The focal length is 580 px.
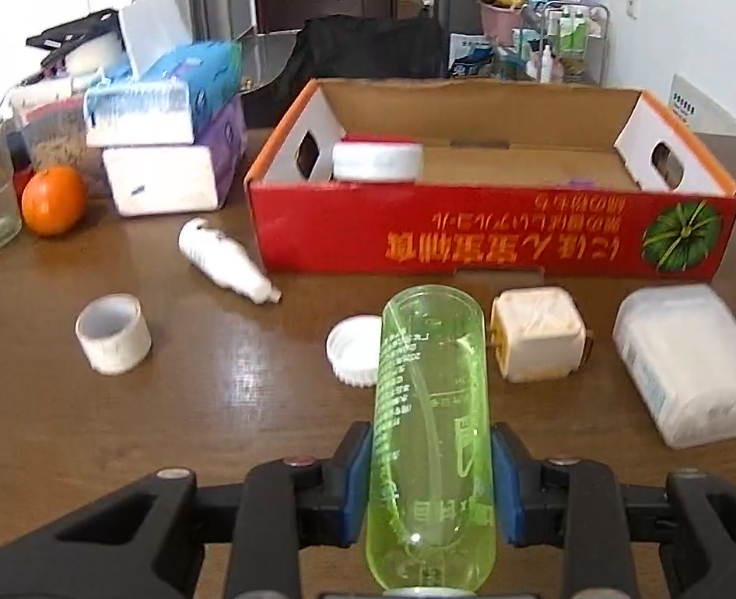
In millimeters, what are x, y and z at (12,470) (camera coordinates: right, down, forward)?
(-206, 96, 277)

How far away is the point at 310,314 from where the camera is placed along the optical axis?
0.372 metres

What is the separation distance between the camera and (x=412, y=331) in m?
0.151

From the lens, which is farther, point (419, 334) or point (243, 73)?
point (243, 73)

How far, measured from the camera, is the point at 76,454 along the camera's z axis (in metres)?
0.288

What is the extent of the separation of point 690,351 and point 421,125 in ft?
1.221

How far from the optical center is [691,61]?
4.190 ft

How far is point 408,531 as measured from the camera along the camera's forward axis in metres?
0.119

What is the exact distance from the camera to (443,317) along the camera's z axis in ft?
0.499

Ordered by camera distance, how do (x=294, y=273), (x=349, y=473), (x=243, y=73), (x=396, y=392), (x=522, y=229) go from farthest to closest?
(x=243, y=73) → (x=294, y=273) → (x=522, y=229) → (x=396, y=392) → (x=349, y=473)

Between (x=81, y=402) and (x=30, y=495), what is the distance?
0.070 m

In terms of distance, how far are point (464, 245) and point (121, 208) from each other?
309mm

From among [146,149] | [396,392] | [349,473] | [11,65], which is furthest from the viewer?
[11,65]

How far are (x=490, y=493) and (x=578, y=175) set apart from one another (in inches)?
17.77

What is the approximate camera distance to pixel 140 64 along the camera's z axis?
1.382 feet

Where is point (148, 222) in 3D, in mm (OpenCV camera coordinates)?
(-195, -67, 485)

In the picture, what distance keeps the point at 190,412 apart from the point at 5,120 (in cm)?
40.1

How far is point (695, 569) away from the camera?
6.7 centimetres

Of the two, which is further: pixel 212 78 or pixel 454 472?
pixel 212 78

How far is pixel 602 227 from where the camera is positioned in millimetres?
355

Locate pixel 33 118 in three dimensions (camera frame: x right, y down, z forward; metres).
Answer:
(-0.330, -0.171, 0.479)

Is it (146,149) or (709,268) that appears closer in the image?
(709,268)

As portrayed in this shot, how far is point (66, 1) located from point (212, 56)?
2575 mm
